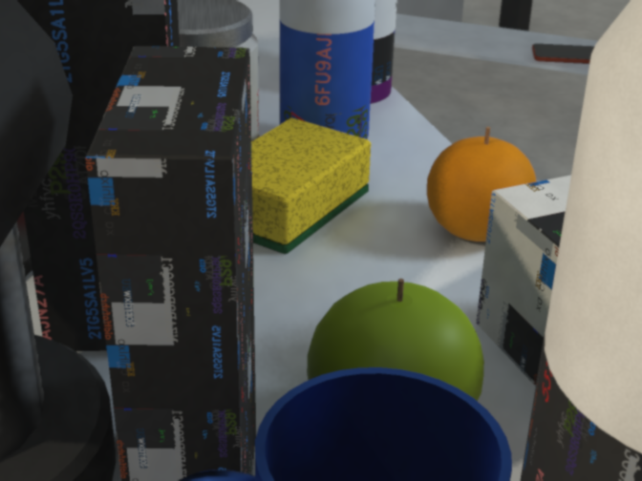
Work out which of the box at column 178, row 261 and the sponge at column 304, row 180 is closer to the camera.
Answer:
Between the sponge at column 304, row 180 and the box at column 178, row 261, the nearer to the camera turns out to be the box.
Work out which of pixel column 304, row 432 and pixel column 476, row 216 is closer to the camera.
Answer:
Between pixel column 476, row 216 and pixel column 304, row 432, the nearer to the camera turns out to be pixel column 304, row 432.
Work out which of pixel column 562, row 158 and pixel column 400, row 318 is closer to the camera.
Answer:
Between pixel column 400, row 318 and pixel column 562, row 158, the nearer to the camera turns out to be pixel column 400, row 318.
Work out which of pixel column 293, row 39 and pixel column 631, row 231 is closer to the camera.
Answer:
Between pixel column 631, row 231 and pixel column 293, row 39, the nearer to the camera turns out to be pixel column 631, row 231.
